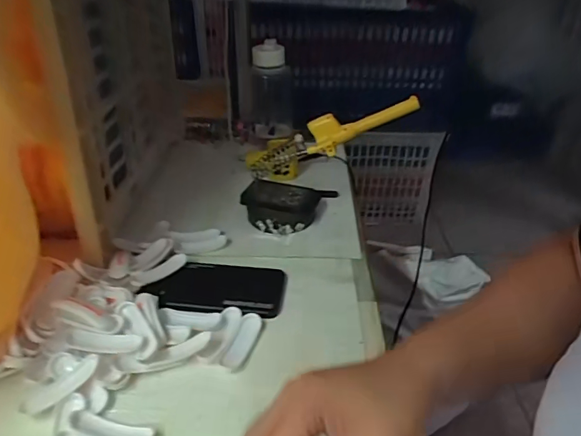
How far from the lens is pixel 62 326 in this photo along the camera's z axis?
429 mm

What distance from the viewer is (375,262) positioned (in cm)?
90.1

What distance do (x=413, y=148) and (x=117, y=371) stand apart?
4.279 ft

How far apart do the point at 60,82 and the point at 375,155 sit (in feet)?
3.906

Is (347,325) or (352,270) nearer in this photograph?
(347,325)

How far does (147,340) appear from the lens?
42.8 cm

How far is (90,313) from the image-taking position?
430 mm

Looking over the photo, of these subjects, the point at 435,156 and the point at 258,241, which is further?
the point at 435,156

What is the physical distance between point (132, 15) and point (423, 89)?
3.147ft

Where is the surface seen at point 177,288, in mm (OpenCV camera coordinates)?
(-128, 79, 502)

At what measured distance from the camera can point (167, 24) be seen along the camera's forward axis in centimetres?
73.4

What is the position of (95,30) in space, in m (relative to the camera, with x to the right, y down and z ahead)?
(-0.229, -0.221, 0.522)

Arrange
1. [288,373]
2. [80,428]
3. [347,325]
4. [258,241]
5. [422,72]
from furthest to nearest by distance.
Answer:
[422,72]
[258,241]
[347,325]
[288,373]
[80,428]

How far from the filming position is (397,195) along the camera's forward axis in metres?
1.668

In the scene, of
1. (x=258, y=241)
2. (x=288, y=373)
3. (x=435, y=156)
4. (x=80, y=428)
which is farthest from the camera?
(x=435, y=156)

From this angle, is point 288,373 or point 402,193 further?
point 402,193

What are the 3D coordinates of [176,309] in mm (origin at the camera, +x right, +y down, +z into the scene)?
(-123, 99, 481)

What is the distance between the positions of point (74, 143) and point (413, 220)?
1.465 meters

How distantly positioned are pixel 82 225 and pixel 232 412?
26.5 cm

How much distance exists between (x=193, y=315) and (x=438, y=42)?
47.87 inches

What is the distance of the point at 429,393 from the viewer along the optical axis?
0.883 feet

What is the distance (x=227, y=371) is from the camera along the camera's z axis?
1.364ft

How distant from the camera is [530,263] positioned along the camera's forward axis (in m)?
0.375
